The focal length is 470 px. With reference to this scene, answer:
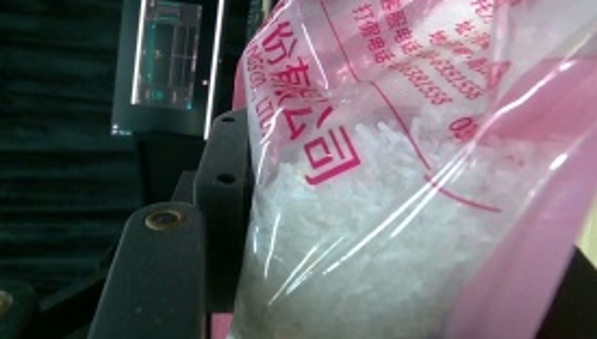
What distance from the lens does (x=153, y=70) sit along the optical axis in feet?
5.50

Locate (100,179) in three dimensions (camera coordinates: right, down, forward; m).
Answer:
(-0.871, 0.043, 2.056)

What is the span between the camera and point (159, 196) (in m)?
1.87

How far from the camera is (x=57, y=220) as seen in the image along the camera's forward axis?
2089 millimetres

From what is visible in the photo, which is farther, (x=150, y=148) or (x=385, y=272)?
(x=150, y=148)

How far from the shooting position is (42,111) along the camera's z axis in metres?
1.99

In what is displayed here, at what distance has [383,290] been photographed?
6.8cm

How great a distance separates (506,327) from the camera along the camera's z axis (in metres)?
0.06

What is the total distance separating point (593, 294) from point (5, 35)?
2319 mm

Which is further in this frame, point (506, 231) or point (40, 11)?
point (40, 11)

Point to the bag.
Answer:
(433,159)

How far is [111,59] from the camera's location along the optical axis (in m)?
1.95

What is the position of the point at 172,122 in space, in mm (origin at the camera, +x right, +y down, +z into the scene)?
(-461, -171, 1710)

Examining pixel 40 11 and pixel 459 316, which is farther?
pixel 40 11

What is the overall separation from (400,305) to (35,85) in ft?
7.35

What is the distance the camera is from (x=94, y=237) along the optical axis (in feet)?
6.92

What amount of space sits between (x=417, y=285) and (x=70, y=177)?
223.2 centimetres

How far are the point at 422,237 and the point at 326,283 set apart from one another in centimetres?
1.6
